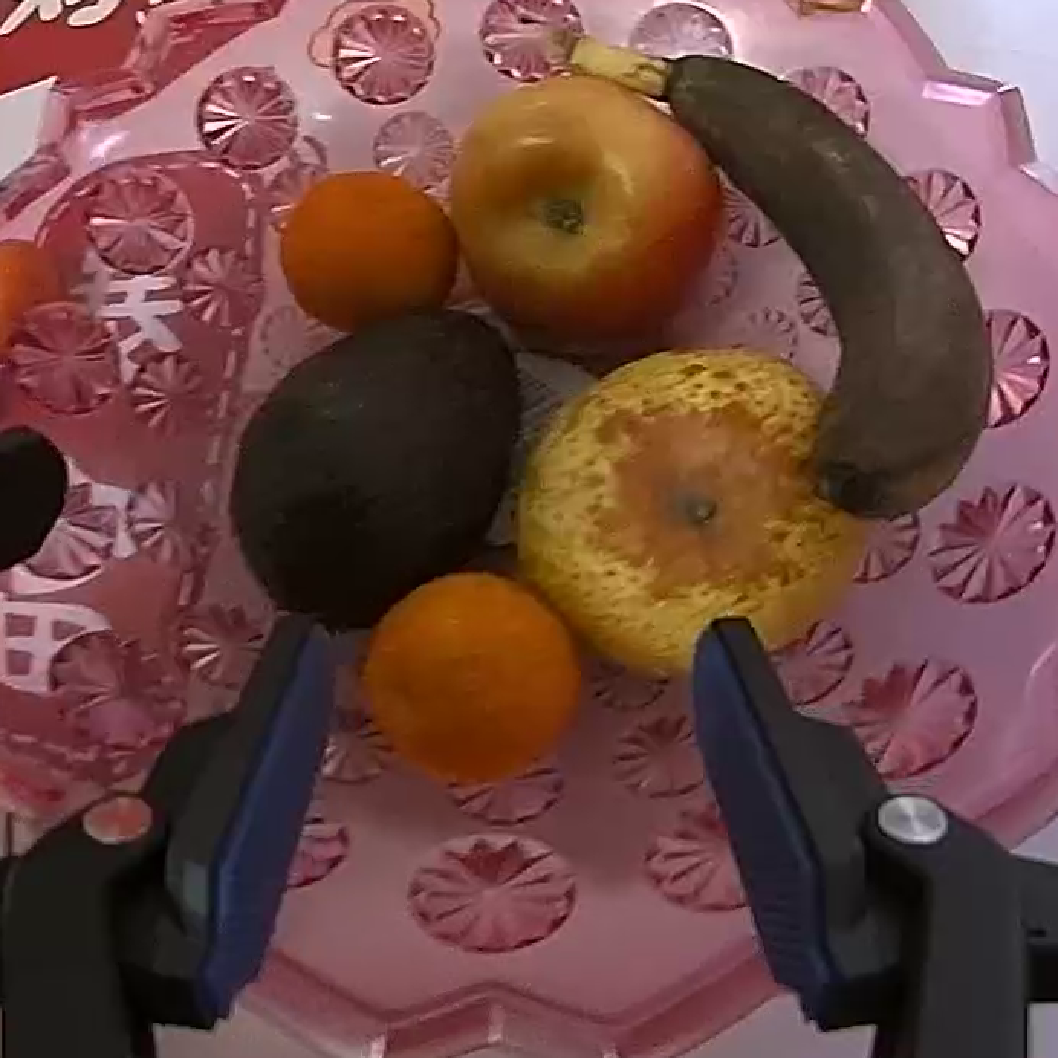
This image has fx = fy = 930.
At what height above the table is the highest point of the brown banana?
8.0 cm

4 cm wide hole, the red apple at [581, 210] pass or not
no

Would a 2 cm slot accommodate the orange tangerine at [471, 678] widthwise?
no

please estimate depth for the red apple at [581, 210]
20.2 cm

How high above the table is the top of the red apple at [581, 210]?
6.6 cm

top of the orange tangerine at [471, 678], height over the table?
5.3 cm

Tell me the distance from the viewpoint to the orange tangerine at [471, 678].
15.8 cm

